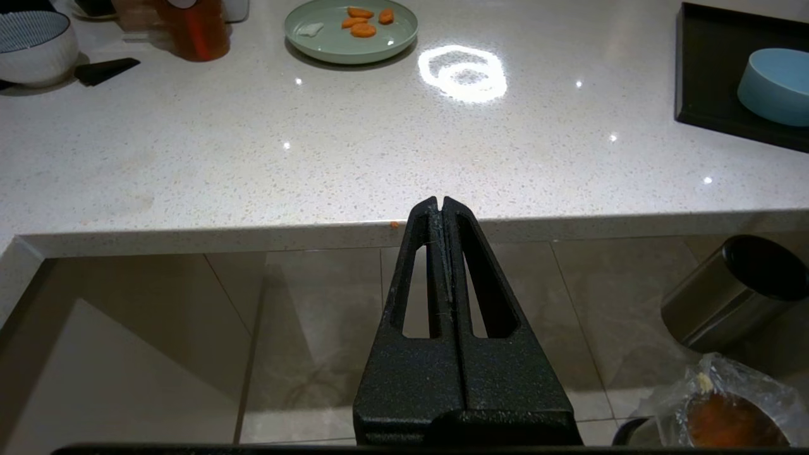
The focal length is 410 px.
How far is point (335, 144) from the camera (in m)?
0.459
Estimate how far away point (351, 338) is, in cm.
121.8
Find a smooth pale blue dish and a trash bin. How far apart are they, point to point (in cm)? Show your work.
Smooth pale blue dish: pixel (332, 46), depth: about 59.4 cm
Trash bin: pixel (748, 282), depth: about 101.7 cm
Difference in the image plane: about 103.5 cm
Depth difference = 101.7 - 59.4 = 42.3 cm
Total distance = sqrt(difference in the image plane^2 + depth difference^2) = sqrt(103.5^2 + 42.3^2) = 111.8 cm
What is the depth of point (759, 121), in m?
0.509
